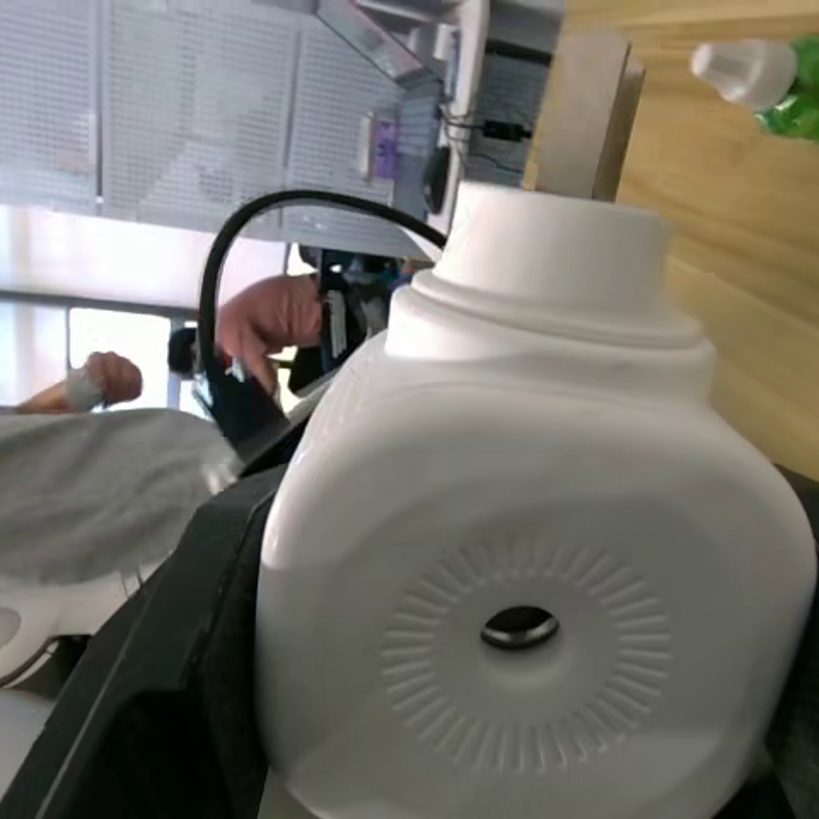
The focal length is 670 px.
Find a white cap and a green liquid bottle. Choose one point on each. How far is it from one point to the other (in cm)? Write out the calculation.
White cap: pixel (751, 72), depth ≈ 29.2 cm
Green liquid bottle: pixel (807, 86), depth ≈ 29.2 cm
Offset across the image ≈ 2.6 cm
Depth offset = 29.2 - 29.2 = 0.0 cm
Distance = sqrt(offset across the image^2 + depth offset^2) = sqrt(2.6^2 + 0.0^2) = 2.6 cm
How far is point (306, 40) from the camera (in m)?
1.213
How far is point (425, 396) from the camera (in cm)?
6.3
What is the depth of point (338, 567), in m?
0.063
